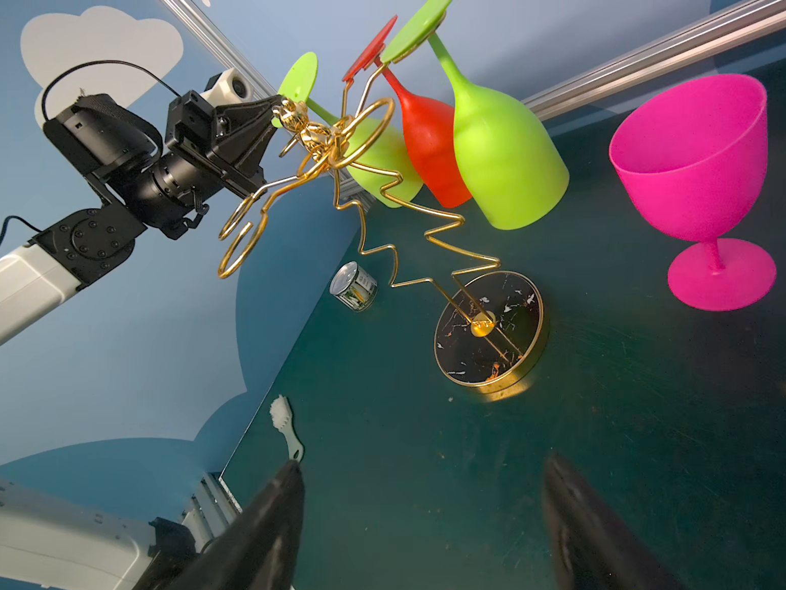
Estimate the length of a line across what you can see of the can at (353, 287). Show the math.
Real span ≈ 7.1 cm
Edges: (343, 302), (365, 271)
Span in pixels = √((365 − 343)² + (302 − 271)²) = 38 px
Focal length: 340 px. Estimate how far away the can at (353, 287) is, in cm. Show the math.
Distance from the camera = focal length × real span / span in pixels = 340 × 7.1 / 38 = 63.5 cm
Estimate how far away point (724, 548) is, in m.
0.226
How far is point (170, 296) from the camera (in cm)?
70.0
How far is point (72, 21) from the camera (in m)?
0.609
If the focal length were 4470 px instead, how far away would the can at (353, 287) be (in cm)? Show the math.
Distance from the camera = focal length × real span / span in pixels = 4470 × 7.1 / 38 = 835.2 cm
